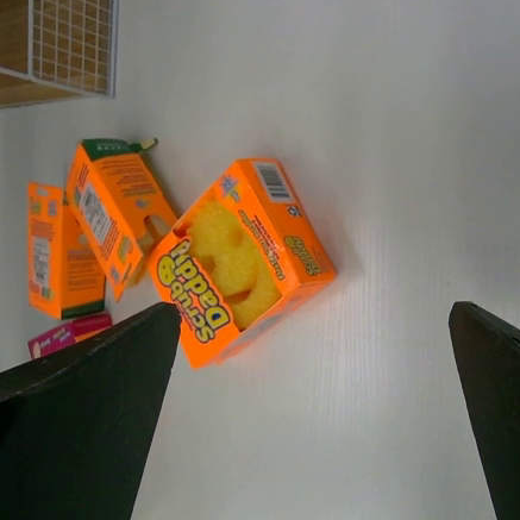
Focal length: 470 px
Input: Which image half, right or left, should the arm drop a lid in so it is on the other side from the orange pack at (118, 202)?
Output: Right
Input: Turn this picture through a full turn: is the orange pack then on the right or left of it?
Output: Left
